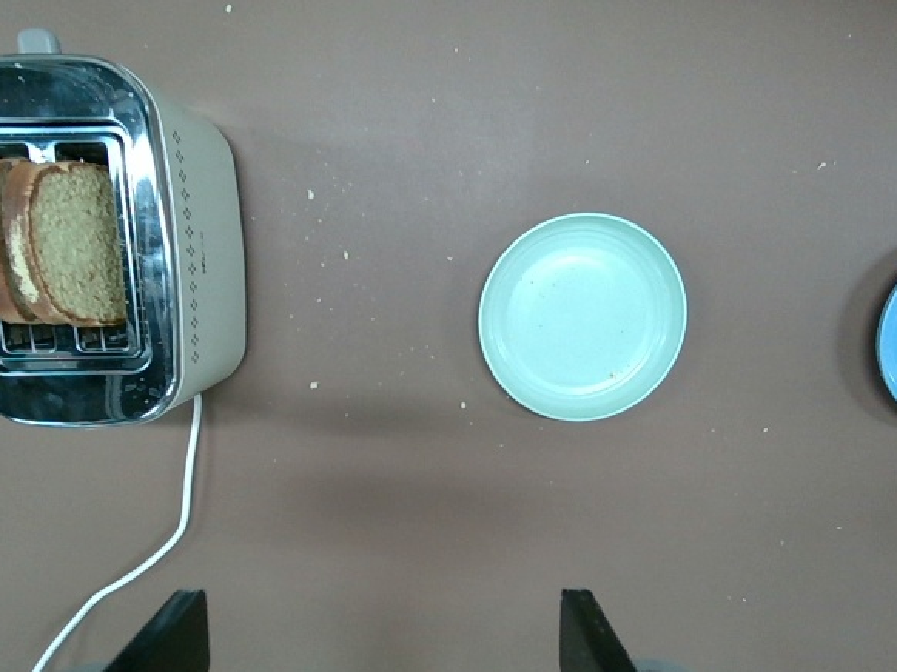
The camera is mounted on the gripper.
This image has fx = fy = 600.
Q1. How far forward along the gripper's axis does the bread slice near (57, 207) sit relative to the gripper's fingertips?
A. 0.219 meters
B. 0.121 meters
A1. A. 0.219 meters

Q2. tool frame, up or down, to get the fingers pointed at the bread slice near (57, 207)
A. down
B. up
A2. B. up

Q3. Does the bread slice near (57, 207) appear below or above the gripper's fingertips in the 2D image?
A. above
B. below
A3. A. above

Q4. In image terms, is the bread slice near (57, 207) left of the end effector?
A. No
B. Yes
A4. B. Yes

